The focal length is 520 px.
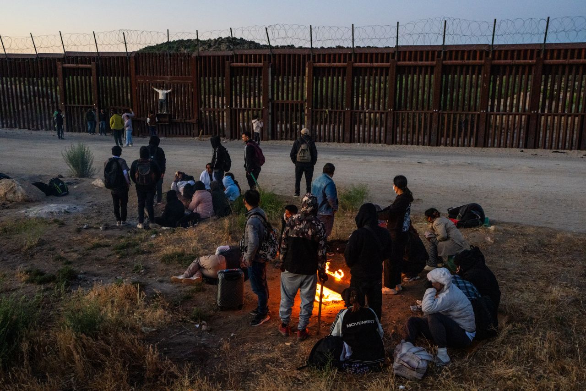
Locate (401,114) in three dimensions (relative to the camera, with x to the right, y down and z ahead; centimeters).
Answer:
(444, -332, 2128)

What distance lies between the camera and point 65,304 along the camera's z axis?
255 inches

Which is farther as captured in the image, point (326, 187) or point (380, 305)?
point (326, 187)

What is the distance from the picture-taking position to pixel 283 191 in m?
12.5

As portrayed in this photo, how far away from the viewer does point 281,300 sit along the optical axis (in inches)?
236

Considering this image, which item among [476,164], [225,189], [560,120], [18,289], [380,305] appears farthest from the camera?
[560,120]

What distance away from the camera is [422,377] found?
5035 millimetres

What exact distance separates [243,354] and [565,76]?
18.3 metres

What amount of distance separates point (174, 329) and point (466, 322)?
3.32 meters

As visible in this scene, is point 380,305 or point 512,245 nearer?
point 380,305

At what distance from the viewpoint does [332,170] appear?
8.06 meters

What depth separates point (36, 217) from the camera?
35.7ft

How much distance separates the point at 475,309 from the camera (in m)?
5.75

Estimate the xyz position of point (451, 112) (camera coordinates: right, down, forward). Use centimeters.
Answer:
(628, -331, 2059)

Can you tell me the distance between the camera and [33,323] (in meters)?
5.88

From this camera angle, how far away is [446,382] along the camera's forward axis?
488cm

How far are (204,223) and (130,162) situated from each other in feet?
25.3

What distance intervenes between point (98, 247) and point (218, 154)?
10.9 feet

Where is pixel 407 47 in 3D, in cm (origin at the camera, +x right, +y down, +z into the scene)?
(461, -592, 2084)

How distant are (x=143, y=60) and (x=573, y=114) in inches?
723

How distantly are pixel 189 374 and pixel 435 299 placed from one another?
264 cm

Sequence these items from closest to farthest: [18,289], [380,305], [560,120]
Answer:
[380,305], [18,289], [560,120]

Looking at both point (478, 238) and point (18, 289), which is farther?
point (478, 238)
